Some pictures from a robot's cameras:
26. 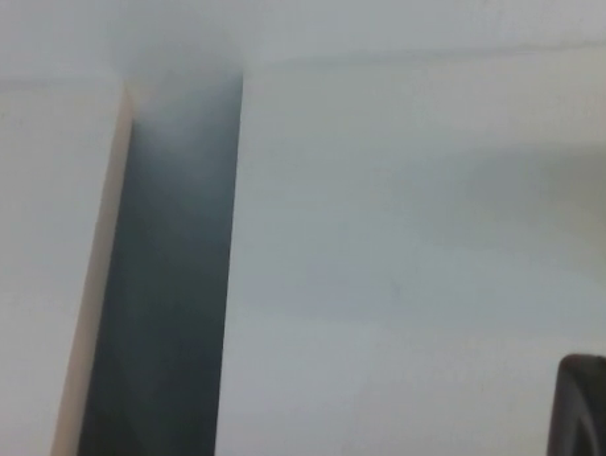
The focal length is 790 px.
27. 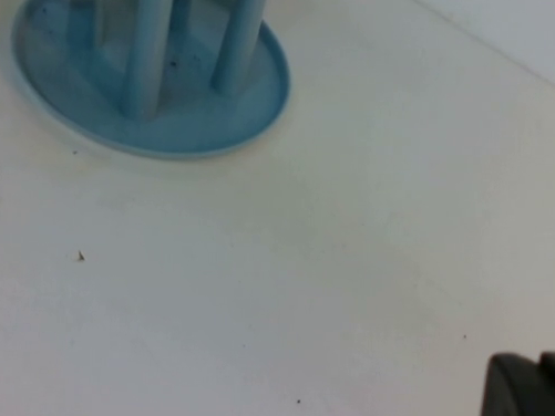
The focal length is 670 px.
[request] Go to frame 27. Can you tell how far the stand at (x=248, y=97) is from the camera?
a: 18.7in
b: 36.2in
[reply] a
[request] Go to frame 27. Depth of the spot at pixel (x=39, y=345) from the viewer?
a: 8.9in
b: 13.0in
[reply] b
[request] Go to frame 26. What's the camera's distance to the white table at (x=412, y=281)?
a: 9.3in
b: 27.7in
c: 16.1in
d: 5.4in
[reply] c
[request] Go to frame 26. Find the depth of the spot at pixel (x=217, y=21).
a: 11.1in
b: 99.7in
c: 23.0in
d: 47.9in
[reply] c
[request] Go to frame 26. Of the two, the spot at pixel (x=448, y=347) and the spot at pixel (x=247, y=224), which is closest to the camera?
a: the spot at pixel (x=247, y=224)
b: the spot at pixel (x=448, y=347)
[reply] b
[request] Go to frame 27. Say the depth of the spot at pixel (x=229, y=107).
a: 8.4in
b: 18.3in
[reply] b
